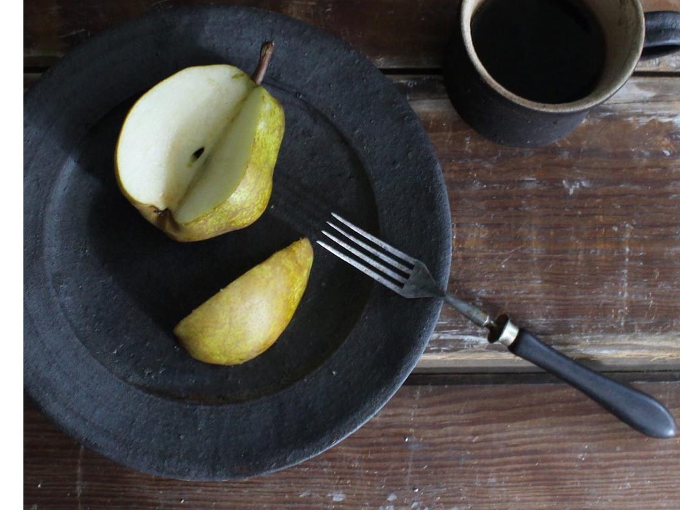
Input: quick q: the ceramic mug at [602, 5] under 0.4 m from the cam?
A) Yes
B) No
Output: B
Input: I need to know if the dark ceramic plate at [165, 279] is closer than 0.27 m to the camera.
A) No
B) Yes
Output: A
Input: Given 0.4 m, is the fork at [499, 329] nearer the camera than that?
A) No
B) Yes
Output: A
Input: what is distance of the point at [312, 229] to the camera
A) 0.52 m
B) 0.28 m
C) 0.15 m
Output: A
Input: what depth is the point at [316, 142] at
A) 0.53 m
B) 0.30 m
C) 0.17 m
Output: A
Input: what depth is the point at [441, 138] at
A) 0.55 m
B) 0.33 m
Output: A
Input: Give me the range from the camera to the point at [409, 398].
A) 0.55 m
B) 1.02 m
C) 1.90 m
Output: A
